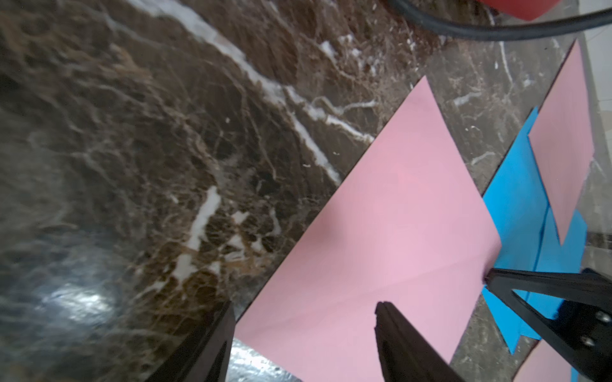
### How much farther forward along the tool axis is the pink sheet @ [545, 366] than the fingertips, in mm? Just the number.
97

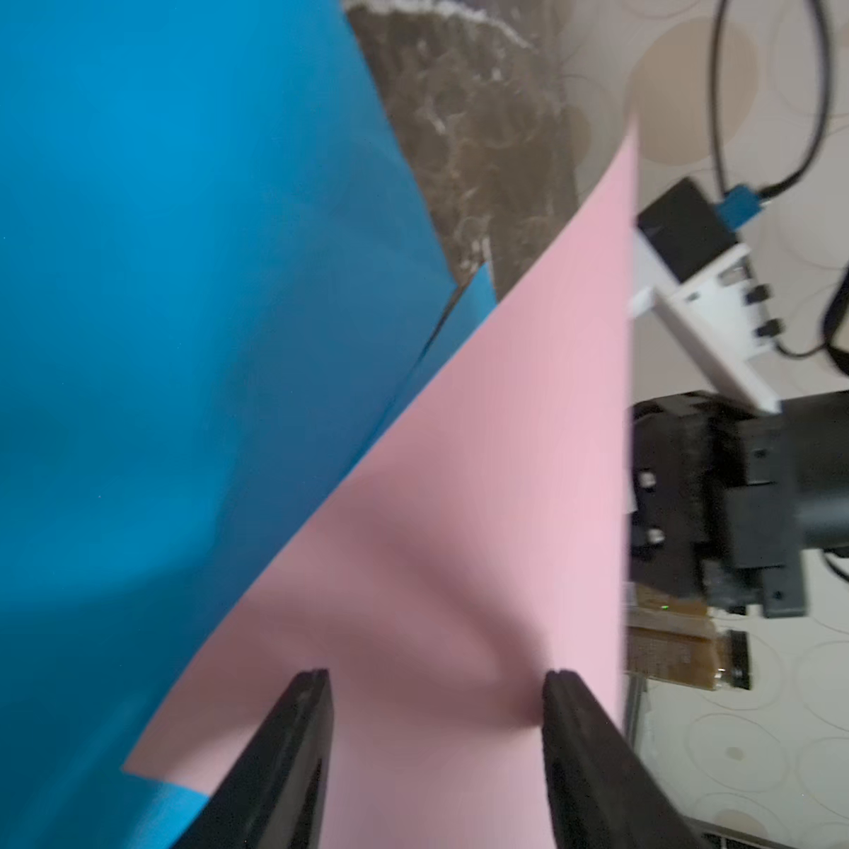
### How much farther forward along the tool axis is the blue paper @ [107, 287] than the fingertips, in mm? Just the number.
22

